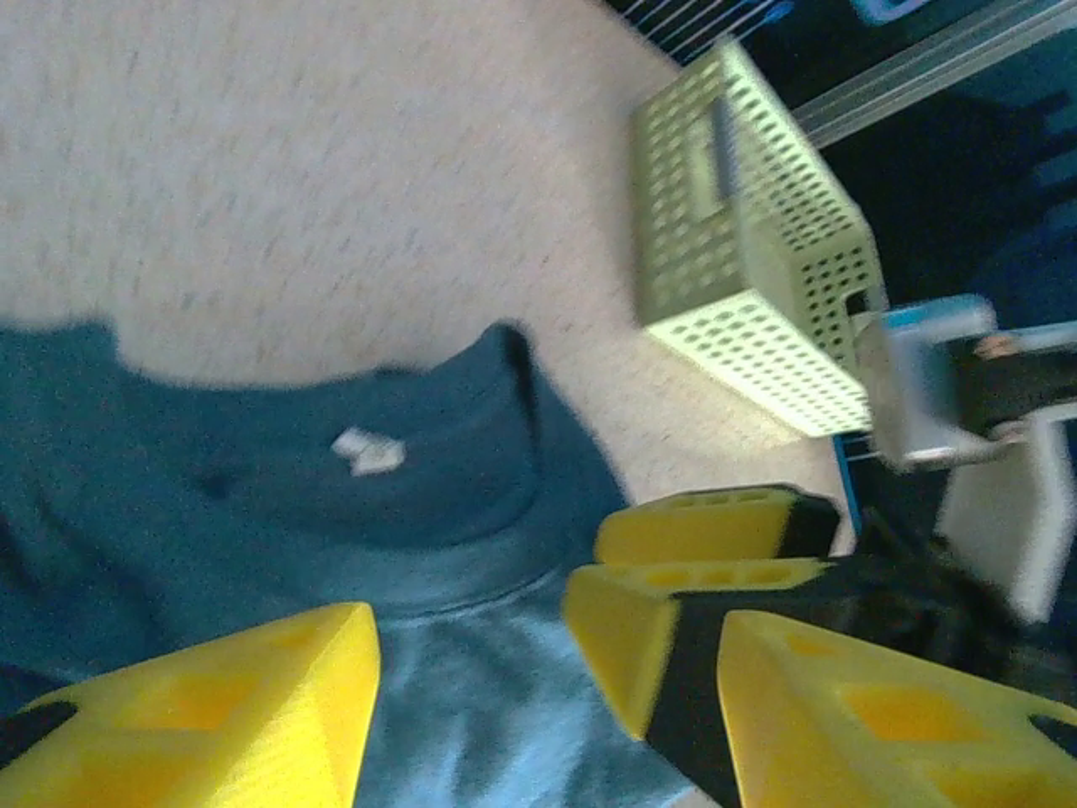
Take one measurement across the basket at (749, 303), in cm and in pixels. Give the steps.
True span ≈ 24.6 cm
Opposite edges: (752, 67), (762, 405)
Span in pixels = sqrt((762 - 752)^2 + (405 - 67)^2) = 338 px
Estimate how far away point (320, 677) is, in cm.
7.3
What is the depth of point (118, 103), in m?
0.21
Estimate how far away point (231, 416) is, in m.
0.18
